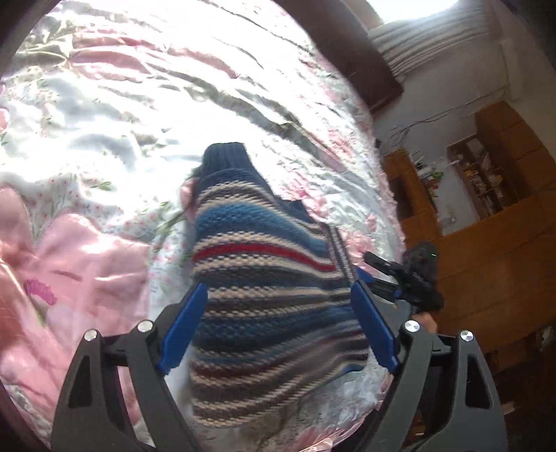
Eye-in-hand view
- What's the range from the camera to pixel (135, 107)? Round it.
- 7 inches
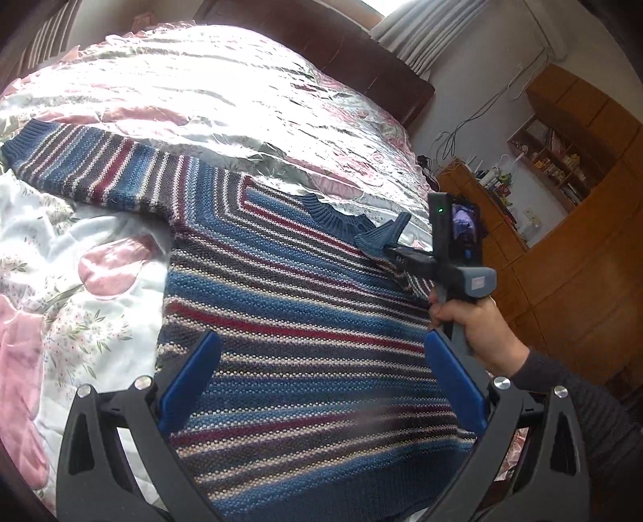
- What's the range from the camera to pixel (370, 92)? Round it.
- 56 inches
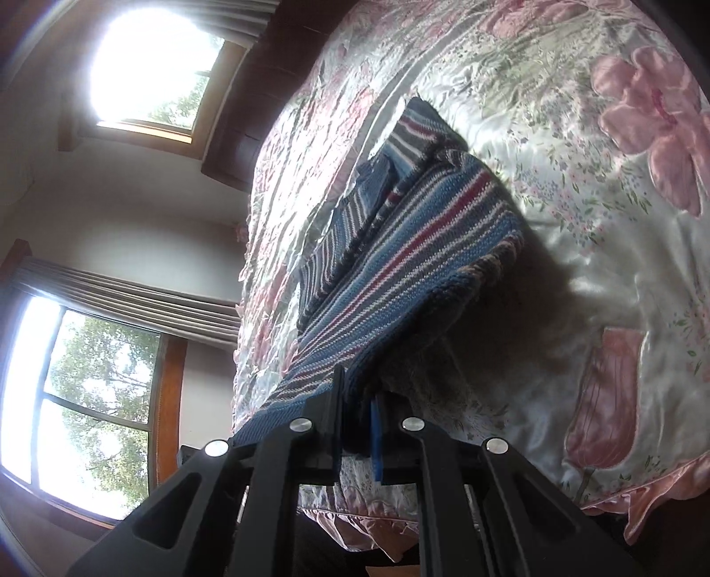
- What's the range from the camera to pixel (312, 120)? Round it.
- 41 inches
